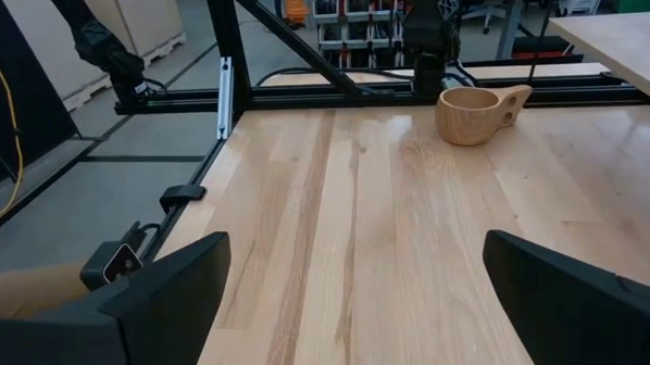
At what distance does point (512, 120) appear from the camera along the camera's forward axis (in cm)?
57.2

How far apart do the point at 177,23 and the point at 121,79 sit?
146.32 inches

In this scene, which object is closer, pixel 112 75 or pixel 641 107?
pixel 641 107

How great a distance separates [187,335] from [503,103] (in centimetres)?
55.9

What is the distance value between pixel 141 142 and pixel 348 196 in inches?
91.31

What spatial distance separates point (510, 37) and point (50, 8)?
3.351 meters

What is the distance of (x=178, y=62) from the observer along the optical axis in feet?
12.128

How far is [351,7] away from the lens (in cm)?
210.3

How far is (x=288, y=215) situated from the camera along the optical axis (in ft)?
1.466

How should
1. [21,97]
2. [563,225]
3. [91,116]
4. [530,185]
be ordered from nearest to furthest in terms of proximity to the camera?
[563,225] < [530,185] < [21,97] < [91,116]

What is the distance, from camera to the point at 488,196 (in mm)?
447

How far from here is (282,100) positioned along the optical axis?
69.1cm

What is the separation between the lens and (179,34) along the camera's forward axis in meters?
3.916

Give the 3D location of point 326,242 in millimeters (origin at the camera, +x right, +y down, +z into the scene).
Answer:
(2, 70, 404)

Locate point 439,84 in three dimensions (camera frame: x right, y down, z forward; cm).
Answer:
(20.8, -17.8, 64.0)

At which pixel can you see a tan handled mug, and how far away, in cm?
[473, 113], 50.1 cm

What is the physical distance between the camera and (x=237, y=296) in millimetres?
355

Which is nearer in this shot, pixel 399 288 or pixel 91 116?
pixel 399 288
